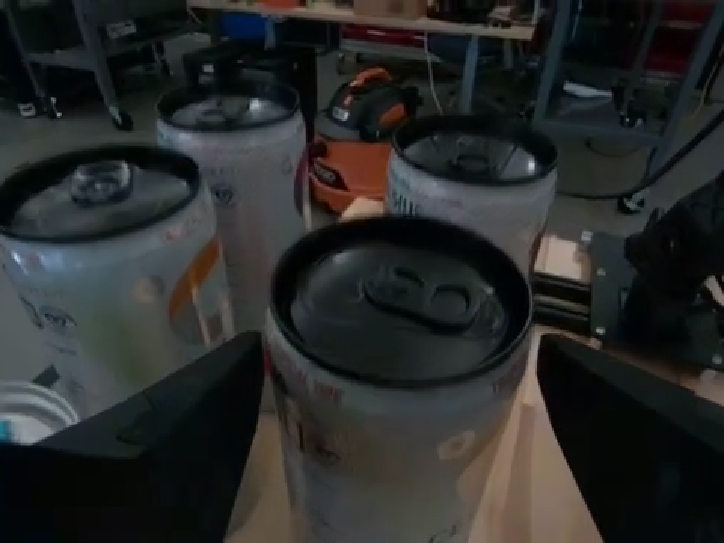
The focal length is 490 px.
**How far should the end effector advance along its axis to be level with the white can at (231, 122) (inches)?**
3.5 in.

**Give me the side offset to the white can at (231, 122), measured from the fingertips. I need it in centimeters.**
6.1 cm to the left.

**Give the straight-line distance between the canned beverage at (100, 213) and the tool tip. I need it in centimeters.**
8.5 cm.

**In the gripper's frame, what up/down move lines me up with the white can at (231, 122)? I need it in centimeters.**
4.7 cm up.

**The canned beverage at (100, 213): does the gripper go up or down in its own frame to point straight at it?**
Up.

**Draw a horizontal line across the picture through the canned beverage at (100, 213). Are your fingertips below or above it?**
Below.

